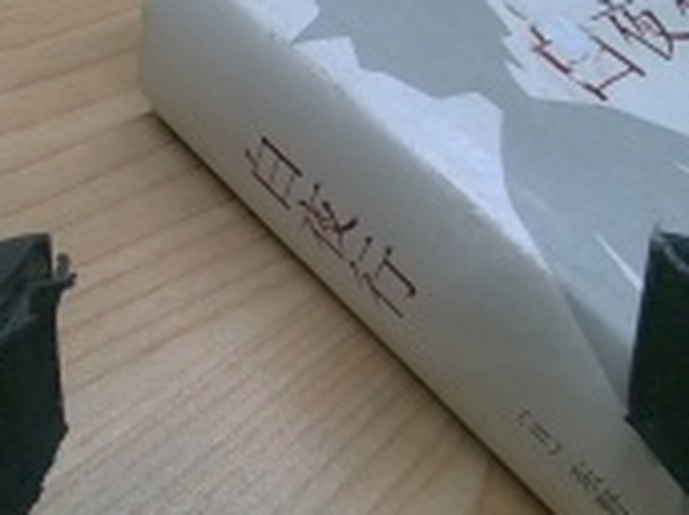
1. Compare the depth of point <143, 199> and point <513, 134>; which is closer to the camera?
point <513, 134>
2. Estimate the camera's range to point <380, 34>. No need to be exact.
roughly 6 inches
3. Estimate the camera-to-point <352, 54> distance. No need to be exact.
roughly 6 inches
